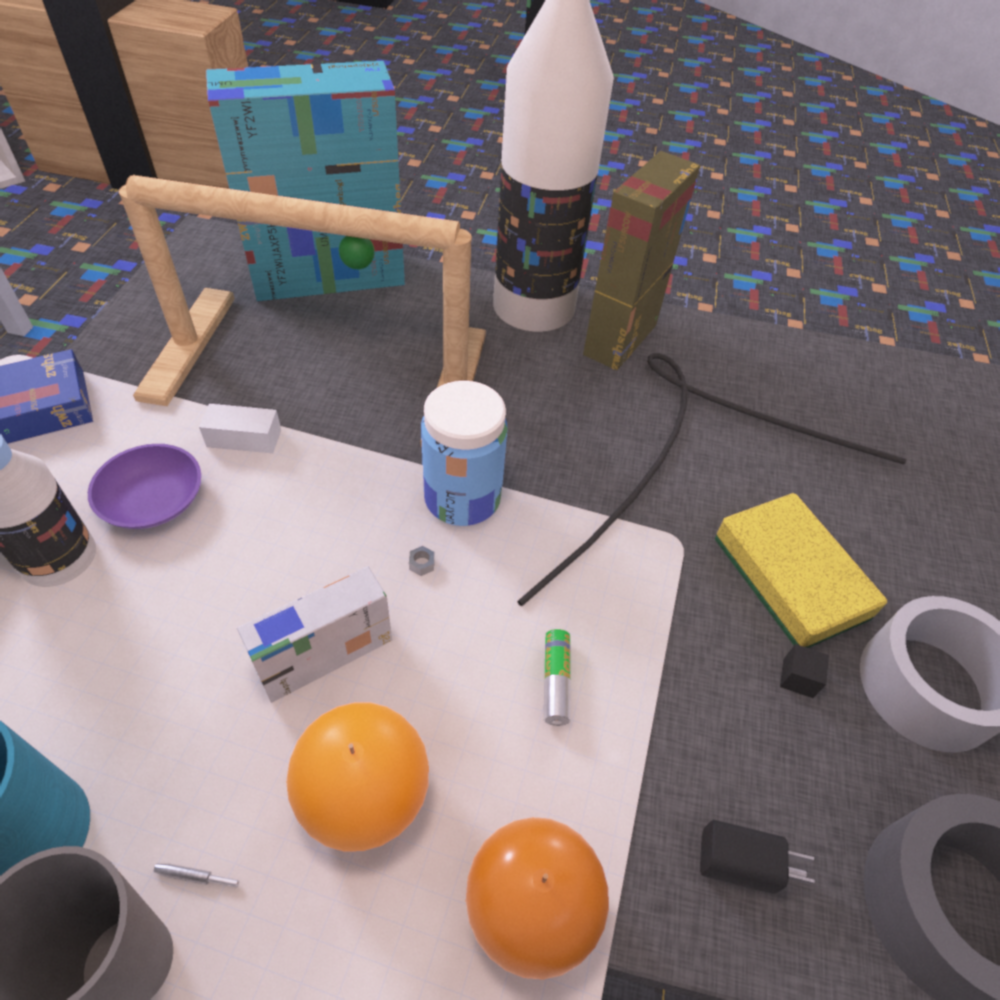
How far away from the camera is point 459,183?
6.805ft

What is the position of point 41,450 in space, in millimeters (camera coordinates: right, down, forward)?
(-390, -42, 634)

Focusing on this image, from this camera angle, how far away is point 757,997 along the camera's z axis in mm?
422

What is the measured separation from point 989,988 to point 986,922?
0.244 feet

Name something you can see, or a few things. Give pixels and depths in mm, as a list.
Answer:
- charger (748, 857): 441 mm
- box (311, 158): 674 mm

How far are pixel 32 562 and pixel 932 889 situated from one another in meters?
0.609

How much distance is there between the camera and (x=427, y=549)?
58.2 cm

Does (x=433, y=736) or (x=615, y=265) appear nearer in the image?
(x=433, y=736)

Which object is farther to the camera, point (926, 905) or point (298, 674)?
point (298, 674)

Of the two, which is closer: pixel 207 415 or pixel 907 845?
pixel 907 845

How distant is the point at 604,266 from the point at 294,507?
1.126 feet

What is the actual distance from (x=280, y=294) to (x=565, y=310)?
0.296 metres

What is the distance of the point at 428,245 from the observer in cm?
58.0

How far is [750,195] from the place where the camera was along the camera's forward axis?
2123 millimetres

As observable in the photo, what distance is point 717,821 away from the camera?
0.454m

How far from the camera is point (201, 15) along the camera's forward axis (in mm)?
1680

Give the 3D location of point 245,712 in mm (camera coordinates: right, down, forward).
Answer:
(-172, 144, 504)

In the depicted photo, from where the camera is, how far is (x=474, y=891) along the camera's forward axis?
39.6 cm
